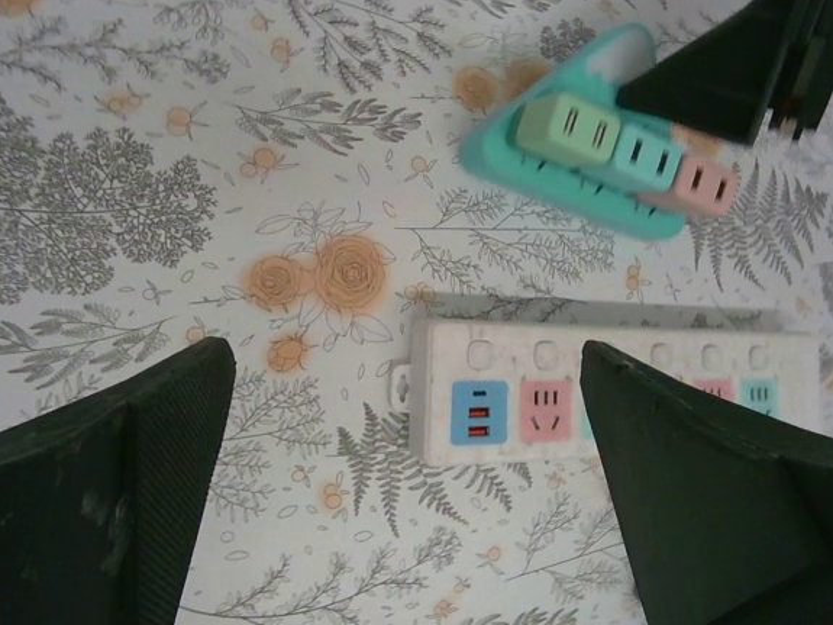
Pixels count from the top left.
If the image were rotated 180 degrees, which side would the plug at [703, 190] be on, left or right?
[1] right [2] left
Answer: 2
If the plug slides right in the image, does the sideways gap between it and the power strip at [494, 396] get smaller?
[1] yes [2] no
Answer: 2
